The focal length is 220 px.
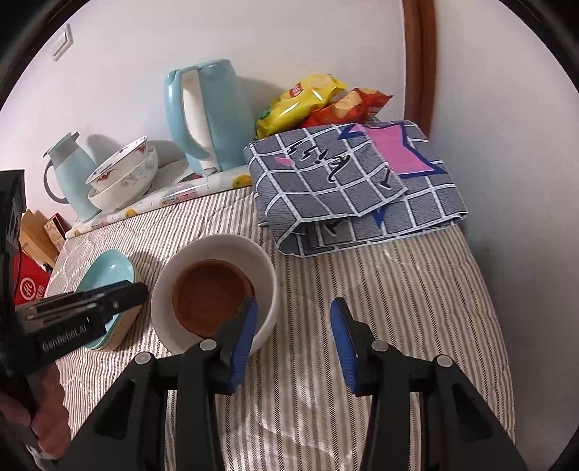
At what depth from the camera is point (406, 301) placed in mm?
203

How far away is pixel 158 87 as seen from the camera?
334mm

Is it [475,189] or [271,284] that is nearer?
[271,284]

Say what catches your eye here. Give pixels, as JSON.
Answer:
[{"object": "blue flask", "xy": [69, 174]}]

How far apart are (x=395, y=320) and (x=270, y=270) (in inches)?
5.15

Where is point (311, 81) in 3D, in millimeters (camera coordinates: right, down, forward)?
(31, -296, 319)

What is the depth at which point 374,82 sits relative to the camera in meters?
0.374

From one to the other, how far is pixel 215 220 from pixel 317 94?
0.266 meters

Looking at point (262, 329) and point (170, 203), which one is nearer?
point (262, 329)

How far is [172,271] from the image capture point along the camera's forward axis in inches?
7.75

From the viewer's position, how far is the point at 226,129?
0.316 metres

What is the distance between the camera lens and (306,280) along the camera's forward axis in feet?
0.769

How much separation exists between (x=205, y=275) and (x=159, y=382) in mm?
135

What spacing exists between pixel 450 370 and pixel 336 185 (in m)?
0.240

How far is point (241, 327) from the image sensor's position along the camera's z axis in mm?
90

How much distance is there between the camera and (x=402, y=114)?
1.425ft

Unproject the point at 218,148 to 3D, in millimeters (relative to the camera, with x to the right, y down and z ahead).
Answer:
(-125, -162, 326)

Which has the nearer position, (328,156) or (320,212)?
(320,212)
